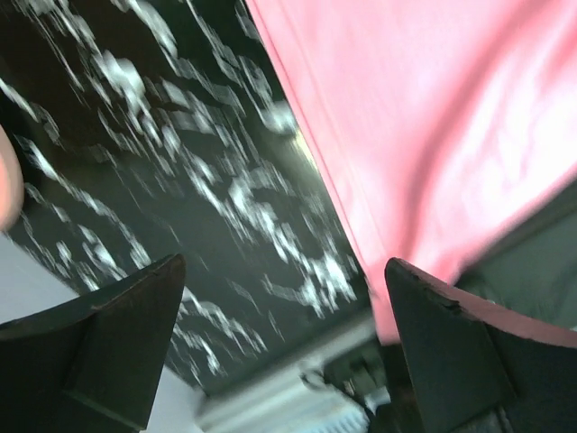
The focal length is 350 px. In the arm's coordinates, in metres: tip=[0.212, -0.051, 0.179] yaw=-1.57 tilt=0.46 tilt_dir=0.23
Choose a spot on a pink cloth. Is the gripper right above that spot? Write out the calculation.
Pink cloth: at (435, 105)
Going straight down, the gripper lands at: (310, 163)
Offset right in the picture: about 0.097 m
Offset up in the picture: about 0.050 m
Picture right, in the arm's axes = (cos(yaw), sin(yaw)) = (cos(-1.57), sin(-1.57)) = (0.001, -1.000)
Picture up, in the arm's axes = (-sin(yaw), cos(yaw)) = (1.000, 0.001)
Move = offset right * picture right + offset up * picture up = 0.097 * (0.001, -1.000) + 0.050 * (1.000, 0.001) = (0.050, -0.097) m
Goal = tip + move = (0.212, -0.051) + (0.050, -0.097) = (0.262, -0.148) m
Length of the move = sqrt(0.050^2 + (-0.097)^2) = 0.109 m
Lined up (within 0.02 m)? 0.109 >= 0.02, so no
